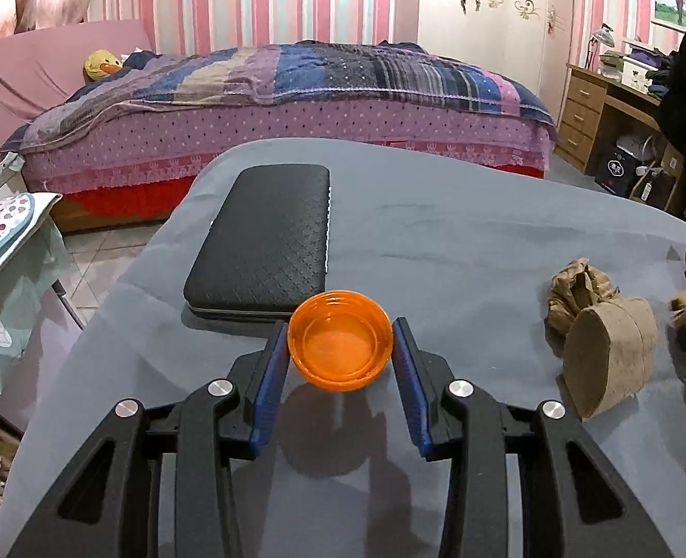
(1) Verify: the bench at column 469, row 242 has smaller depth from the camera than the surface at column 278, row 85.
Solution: yes
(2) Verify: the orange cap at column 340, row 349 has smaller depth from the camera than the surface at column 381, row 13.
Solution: yes
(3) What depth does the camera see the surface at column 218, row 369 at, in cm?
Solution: 14.5 centimetres
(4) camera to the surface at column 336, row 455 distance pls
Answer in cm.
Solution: 11.9 centimetres
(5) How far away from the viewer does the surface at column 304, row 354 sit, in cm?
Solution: 11.3 centimetres
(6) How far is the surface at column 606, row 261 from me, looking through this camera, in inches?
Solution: 7.9 inches
